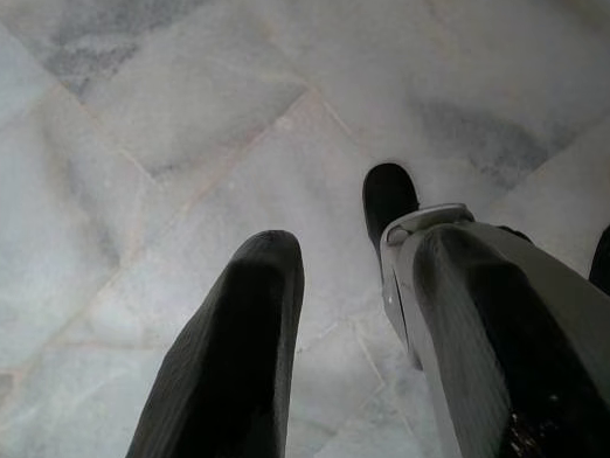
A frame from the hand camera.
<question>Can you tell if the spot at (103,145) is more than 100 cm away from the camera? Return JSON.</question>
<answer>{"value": false}</answer>
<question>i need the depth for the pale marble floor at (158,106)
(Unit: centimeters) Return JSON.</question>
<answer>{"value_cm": 65.6}</answer>
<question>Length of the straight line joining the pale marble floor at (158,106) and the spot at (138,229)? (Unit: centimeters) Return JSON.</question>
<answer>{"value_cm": 17.4}</answer>
